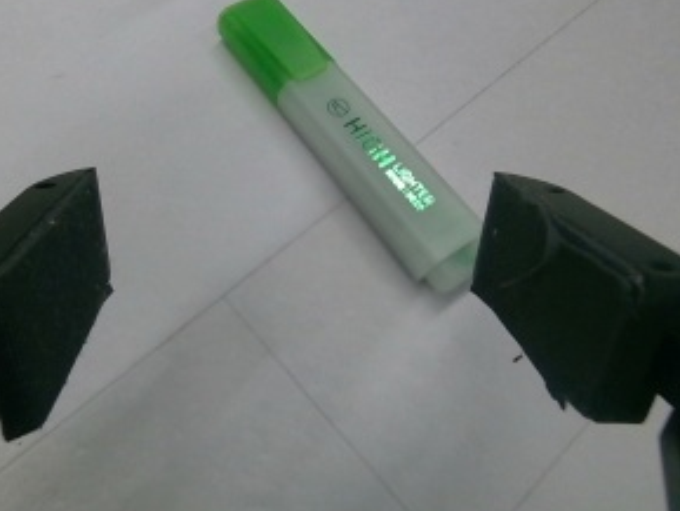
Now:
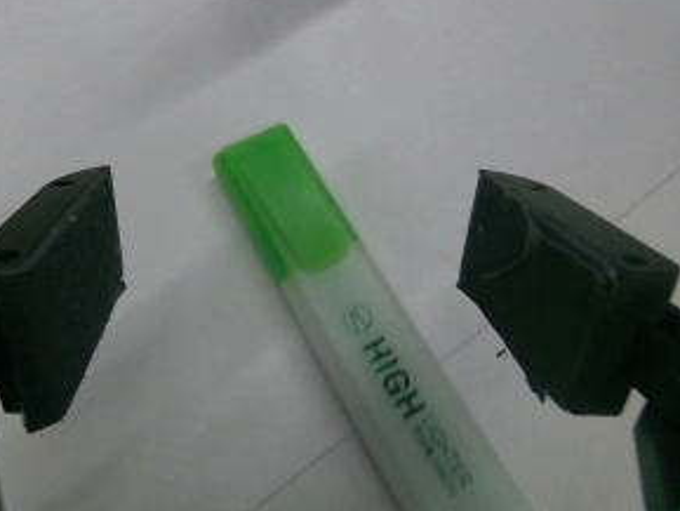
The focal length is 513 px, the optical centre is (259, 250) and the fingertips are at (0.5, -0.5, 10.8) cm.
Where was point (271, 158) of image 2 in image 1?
[263, 10]
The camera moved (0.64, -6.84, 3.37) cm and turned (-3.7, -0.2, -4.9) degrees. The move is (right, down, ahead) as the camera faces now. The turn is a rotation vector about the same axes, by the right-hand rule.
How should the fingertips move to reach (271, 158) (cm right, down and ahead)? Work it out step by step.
Same point in image 1: (263, 10)
Lens distortion: small
Corrected for the turn = (263, 10) rotated by (3.7, 0.2, 4.9) degrees = (288, -30)
Disparity in y = -30 - 158 = -188 px
Pixels from centre = -30 - 250 = -280 px
Depth = (focal length · move down - pixels from centre · move ahead) / disparity = (513 · (-6.84) - (-280) · 3.37) / (-188) = (-3508.92 - (-943.6)) / (-188) = -2565.32 / (-188) = 13.6 cm
Right of the camera = (x - centre x) · depth / focal length = (271 - 259) · 13.6 / 513 = 0.3 cm
Down from the camera = (y - centre y) · depth / focal length = (158 - 250) · 13.6 / 513 = -2.4 cm
From the fingertips = (right, down, depth) - fingertips = (0.3, -2.4, 13.6) - (0.5, -0.5, 10.8) = (-0.2, -1.9, 2.8) cm
Would the fingertips close on that exact spot? no
